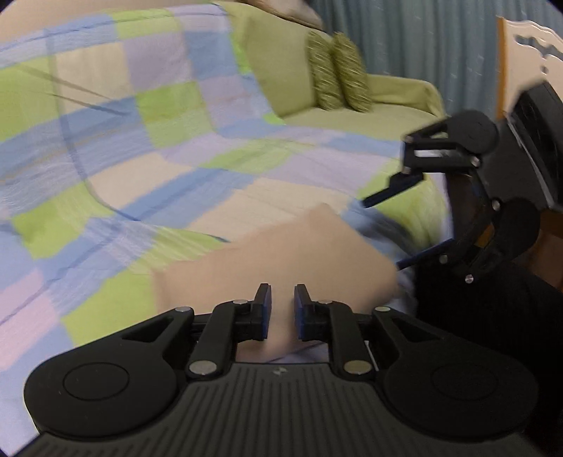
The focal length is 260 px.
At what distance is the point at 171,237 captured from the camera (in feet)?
0.834

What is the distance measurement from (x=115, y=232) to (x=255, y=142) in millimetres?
337

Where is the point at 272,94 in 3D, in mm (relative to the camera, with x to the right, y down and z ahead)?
(-33, -458, 807)

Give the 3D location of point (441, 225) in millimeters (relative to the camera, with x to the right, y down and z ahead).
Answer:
(245, -4, 348)

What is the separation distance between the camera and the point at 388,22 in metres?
1.080

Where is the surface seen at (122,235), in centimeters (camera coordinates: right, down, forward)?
(-19.3, 0.8, 27.4)

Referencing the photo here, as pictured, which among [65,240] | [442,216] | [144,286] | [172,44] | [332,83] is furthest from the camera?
[332,83]

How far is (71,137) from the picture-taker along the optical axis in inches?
13.68

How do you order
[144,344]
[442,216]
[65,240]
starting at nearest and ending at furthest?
1. [144,344]
2. [65,240]
3. [442,216]

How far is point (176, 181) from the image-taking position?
0.397 metres

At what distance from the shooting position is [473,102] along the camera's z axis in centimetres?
102.9

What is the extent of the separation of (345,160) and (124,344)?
399 millimetres

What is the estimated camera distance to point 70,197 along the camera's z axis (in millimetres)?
346

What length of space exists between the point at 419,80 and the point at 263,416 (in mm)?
1518

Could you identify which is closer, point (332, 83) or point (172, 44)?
point (172, 44)

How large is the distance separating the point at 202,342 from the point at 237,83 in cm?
71.9

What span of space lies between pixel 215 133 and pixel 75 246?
1.421ft

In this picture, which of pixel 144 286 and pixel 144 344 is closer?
pixel 144 344

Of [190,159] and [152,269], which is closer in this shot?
[152,269]

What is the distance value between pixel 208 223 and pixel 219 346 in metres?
0.227

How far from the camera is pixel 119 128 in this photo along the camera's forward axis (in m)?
0.430

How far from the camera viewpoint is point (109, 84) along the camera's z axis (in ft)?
1.266

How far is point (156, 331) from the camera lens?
0.077m
